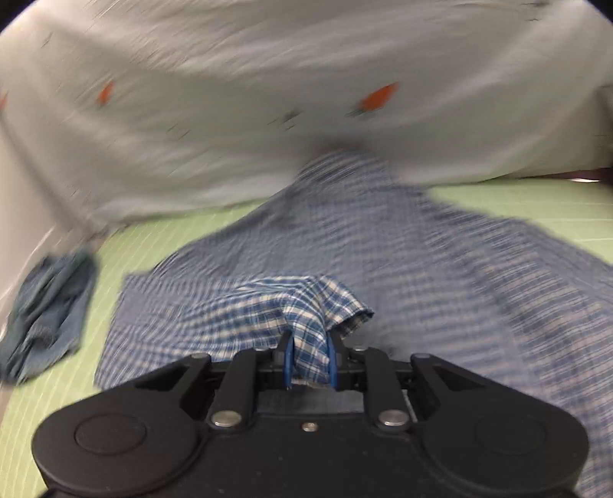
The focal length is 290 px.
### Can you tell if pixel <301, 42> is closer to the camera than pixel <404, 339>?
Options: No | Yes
No

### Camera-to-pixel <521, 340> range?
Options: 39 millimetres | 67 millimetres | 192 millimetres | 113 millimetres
192 millimetres

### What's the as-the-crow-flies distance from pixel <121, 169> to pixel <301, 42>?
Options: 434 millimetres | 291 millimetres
434 millimetres

